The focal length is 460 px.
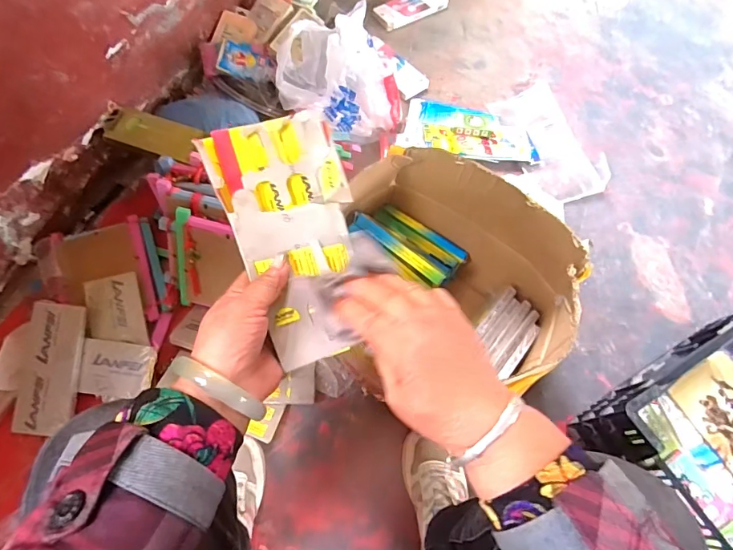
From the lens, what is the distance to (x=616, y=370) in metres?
0.87

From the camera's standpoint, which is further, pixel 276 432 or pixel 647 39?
pixel 647 39

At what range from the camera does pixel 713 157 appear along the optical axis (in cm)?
115.6

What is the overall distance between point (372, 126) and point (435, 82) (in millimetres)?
256

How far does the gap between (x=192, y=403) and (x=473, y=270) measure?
26.74 inches

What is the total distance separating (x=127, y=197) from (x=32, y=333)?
326 millimetres

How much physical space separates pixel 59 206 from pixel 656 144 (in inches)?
53.24

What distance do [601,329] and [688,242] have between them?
336 mm

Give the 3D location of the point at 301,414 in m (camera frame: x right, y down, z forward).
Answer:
(-0.113, 0.240, 0.794)

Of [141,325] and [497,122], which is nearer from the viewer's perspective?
[141,325]

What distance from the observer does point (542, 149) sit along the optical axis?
1090 millimetres

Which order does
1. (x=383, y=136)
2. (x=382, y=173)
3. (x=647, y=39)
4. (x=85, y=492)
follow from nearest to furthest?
(x=85, y=492) → (x=382, y=173) → (x=383, y=136) → (x=647, y=39)

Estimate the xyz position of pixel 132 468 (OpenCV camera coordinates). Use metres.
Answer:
(-0.138, 0.114, 0.269)

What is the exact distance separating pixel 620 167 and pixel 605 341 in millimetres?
461

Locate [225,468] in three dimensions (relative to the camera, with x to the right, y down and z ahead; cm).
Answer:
(-9.6, 13.1, 31.2)

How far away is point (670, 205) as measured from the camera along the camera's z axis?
1.07 m

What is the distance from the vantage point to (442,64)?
1.20m

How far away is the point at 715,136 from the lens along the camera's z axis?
118.4 centimetres

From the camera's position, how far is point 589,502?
263 mm

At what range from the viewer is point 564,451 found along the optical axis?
286 mm

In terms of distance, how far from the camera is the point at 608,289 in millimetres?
941

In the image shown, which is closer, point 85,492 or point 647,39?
point 85,492

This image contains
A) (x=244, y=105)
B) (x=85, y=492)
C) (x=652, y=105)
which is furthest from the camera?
(x=652, y=105)
